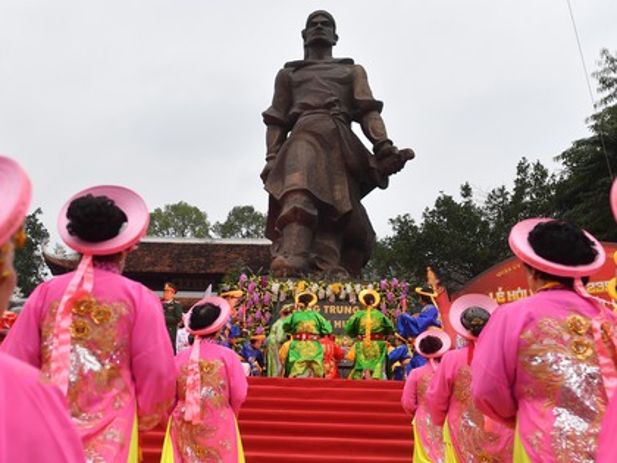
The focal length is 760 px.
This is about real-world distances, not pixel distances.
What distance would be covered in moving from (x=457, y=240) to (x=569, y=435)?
2549cm

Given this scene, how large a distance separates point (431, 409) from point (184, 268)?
19.1 metres

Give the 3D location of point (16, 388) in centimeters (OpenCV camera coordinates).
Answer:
(-50, 27, 128)

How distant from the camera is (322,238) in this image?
42.7 feet

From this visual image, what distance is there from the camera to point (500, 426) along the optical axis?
159 inches

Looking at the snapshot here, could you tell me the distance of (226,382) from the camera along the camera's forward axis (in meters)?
4.42

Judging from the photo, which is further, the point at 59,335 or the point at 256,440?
the point at 256,440

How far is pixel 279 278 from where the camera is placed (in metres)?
12.0

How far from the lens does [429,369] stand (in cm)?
511

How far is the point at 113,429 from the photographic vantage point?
9.22ft

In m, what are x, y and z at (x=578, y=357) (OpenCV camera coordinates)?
(0.97, 0.46, 2.80)

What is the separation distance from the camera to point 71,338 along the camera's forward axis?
286 cm

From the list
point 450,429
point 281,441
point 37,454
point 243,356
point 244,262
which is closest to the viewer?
point 37,454

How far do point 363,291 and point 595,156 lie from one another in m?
11.4

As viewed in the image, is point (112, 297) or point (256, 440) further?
point (256, 440)

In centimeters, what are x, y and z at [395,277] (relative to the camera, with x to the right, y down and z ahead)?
(146, 76, 1286)

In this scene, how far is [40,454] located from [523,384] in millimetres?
1976

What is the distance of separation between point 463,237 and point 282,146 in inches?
636

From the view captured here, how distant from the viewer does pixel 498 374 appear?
2.80 metres

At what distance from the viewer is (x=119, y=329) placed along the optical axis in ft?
9.44

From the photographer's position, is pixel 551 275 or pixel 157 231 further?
pixel 157 231

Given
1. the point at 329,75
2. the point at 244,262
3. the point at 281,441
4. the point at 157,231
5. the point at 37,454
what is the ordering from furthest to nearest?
the point at 157,231 → the point at 244,262 → the point at 329,75 → the point at 281,441 → the point at 37,454

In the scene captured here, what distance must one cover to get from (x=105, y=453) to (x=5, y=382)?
1.62 m
